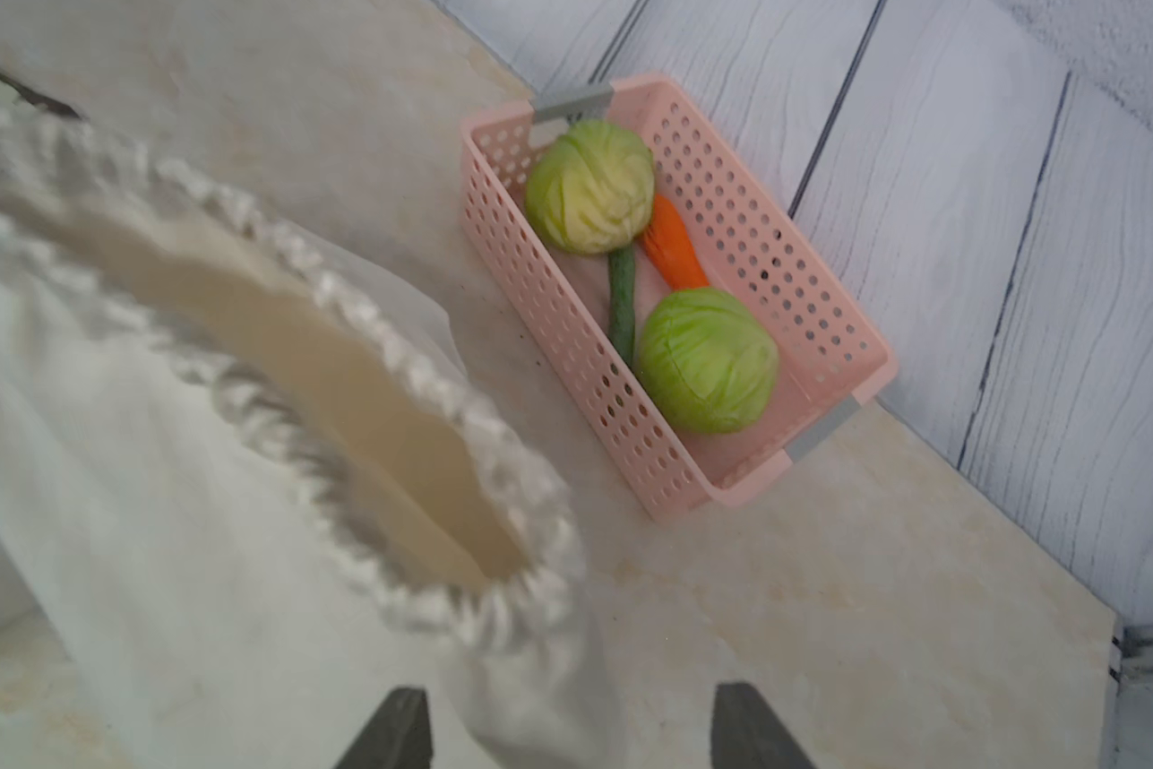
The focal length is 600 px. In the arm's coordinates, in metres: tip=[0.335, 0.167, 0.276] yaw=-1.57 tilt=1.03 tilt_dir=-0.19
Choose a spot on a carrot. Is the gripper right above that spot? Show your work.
Carrot: at (670, 253)
Where the gripper would land: (414, 726)
Gap right in the picture: about 0.151 m
Gap up in the picture: about 0.302 m
Picture right, in the arm's axes = (cos(yaw), sin(yaw)) = (cos(-1.57), sin(-1.57)) = (0.001, -1.000)
Picture up, in the arm's axes = (-sin(yaw), cos(yaw)) = (1.000, 0.001)
Move = gap right * picture right + gap up * picture up = 0.151 * (0.001, -1.000) + 0.302 * (1.000, 0.001) = (0.302, -0.151) m
Goal = tip + move = (0.335, 0.167) + (0.302, -0.151) = (0.637, 0.016) m
Distance to move = sqrt(0.302^2 + (-0.151)^2) = 0.338 m
Lined up (within 0.02 m)? 0.338 >= 0.02, so no
